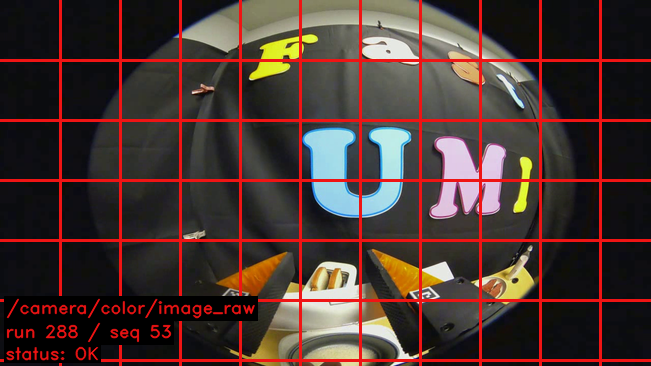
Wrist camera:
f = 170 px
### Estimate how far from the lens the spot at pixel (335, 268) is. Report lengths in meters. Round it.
0.43 meters

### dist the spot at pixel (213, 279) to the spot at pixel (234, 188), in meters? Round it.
0.53 meters

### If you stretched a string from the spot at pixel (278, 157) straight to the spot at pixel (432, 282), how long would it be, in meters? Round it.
0.51 meters

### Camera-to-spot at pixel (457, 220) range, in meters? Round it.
0.40 meters

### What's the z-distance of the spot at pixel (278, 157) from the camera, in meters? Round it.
0.50 meters

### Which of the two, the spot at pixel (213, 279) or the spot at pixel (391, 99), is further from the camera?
the spot at pixel (213, 279)

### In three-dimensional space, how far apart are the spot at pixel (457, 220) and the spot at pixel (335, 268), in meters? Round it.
0.44 meters

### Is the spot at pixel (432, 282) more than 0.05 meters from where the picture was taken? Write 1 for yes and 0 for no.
1

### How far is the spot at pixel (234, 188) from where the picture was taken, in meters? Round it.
0.53 meters

